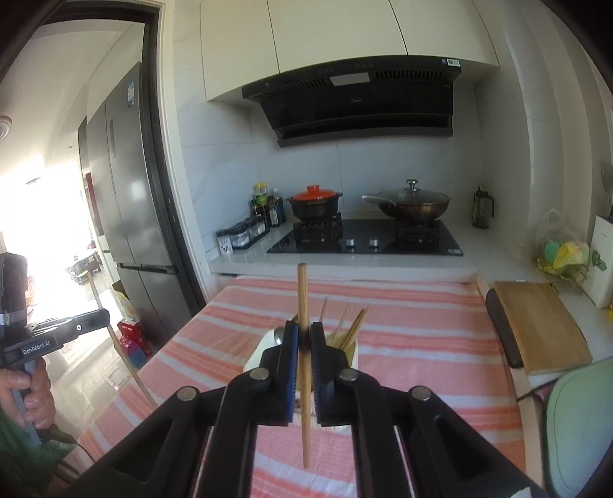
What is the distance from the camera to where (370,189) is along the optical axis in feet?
3.809

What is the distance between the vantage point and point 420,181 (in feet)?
3.421

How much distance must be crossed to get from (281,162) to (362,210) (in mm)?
531

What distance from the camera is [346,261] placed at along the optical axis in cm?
78.1

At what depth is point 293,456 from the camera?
11.34 inches

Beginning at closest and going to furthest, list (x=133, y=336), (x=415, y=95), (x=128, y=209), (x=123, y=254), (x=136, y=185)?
1. (x=415, y=95)
2. (x=136, y=185)
3. (x=128, y=209)
4. (x=123, y=254)
5. (x=133, y=336)

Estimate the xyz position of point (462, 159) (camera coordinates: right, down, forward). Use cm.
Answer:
(80.8, -53.5, 89.9)

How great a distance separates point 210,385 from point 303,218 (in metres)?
0.773

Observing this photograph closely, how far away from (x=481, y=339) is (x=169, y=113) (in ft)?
4.026

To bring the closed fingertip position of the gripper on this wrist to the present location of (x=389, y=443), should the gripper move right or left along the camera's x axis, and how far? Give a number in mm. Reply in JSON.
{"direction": "right", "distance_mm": 20}

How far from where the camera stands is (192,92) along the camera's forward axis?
0.741 meters

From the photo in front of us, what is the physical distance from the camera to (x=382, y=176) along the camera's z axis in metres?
1.107

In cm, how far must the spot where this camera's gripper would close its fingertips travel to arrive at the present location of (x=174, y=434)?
9.3

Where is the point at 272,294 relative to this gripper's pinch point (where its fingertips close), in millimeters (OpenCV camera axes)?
(-96, 60, 624)

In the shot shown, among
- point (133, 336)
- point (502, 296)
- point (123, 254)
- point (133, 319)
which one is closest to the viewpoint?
point (502, 296)

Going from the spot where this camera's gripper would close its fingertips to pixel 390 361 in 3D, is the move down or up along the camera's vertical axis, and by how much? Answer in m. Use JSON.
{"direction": "down", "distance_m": 0.165}

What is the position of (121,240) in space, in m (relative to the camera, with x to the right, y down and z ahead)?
(-1.116, -0.151, 1.130)

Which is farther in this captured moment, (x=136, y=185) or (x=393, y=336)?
(x=136, y=185)

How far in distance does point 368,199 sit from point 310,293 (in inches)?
13.32

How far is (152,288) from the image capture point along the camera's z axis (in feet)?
3.852

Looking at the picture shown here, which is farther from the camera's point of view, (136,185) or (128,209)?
(128,209)

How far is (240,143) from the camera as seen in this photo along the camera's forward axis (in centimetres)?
112.4

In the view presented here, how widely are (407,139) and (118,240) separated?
5.795 feet

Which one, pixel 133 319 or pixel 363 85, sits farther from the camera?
pixel 133 319

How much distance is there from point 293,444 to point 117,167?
4.555 ft

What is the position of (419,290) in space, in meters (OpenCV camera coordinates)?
(0.351, 0.077, 0.644)

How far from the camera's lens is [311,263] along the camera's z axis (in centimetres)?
80.6
